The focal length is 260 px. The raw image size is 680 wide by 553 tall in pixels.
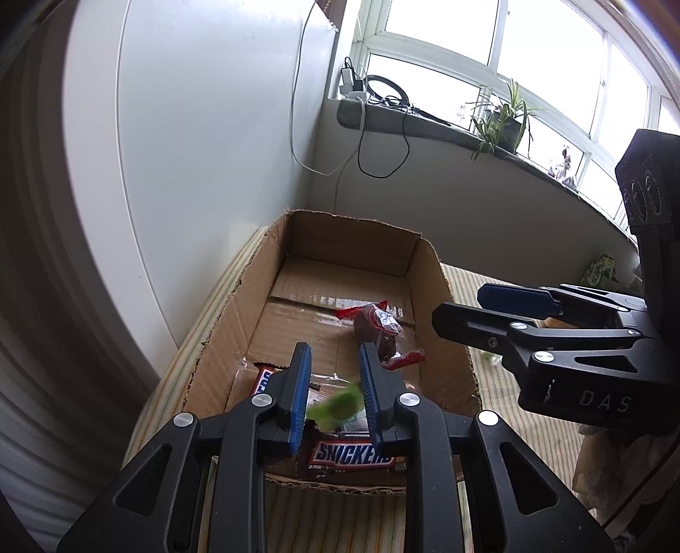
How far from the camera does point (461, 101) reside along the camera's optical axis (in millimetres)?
1052

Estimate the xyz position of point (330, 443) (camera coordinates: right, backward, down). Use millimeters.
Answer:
(-3, -141, 100)

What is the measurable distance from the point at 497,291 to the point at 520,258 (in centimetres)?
78.6

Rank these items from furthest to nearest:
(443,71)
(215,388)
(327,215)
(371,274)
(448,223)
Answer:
(443,71), (448,223), (371,274), (327,215), (215,388)

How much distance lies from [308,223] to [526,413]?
12.81 inches

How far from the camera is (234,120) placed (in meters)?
0.21

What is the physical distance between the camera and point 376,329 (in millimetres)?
210

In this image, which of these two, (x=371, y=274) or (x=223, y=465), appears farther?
(x=371, y=274)

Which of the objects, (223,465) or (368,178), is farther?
(368,178)

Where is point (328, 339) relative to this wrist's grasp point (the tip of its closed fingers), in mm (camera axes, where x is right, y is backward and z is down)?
(-6, -103, 17)

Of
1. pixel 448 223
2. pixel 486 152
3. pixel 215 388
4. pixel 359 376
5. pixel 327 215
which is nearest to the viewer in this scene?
pixel 215 388

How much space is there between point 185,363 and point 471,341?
0.21 m

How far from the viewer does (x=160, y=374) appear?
0.17 metres

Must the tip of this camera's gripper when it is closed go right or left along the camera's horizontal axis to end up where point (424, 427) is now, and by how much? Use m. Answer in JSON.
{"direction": "right", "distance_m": 0.027}

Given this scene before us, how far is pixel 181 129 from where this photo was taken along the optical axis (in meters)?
0.14

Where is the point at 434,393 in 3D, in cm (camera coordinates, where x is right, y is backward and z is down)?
(8.0, -18.6, 8.9)

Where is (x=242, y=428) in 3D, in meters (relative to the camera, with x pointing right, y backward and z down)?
(-0.027, -0.064, 0.042)

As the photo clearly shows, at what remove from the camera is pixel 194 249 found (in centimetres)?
21.6

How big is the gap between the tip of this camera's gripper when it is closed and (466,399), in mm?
101

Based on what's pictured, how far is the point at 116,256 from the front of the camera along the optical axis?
0.361 ft

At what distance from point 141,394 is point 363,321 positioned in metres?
0.23

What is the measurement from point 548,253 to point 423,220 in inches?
19.89

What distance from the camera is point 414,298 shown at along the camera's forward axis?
11.20 inches

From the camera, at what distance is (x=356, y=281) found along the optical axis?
303mm

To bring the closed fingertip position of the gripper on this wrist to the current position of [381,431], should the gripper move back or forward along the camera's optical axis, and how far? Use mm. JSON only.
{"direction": "back", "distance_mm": 59}

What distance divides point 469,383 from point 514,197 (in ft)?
2.38

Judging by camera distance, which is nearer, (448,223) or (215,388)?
(215,388)
